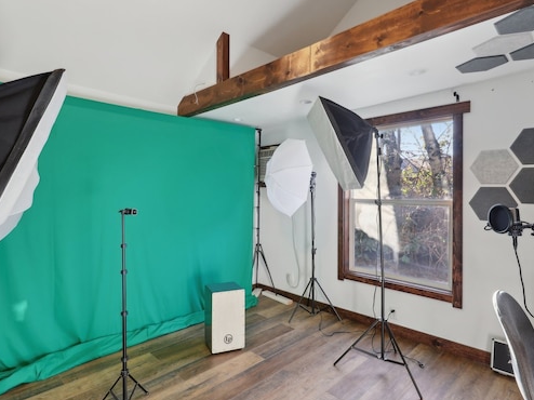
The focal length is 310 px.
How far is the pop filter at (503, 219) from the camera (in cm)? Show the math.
Endpoints: (487, 219), (519, 219)
Physical size ≈ 20.2 cm
Size in pixels = 519 - 487 = 32 px
Distance = focal length * physical size / size in pixels = 310 * 20.2 / 32 = 195.7 cm
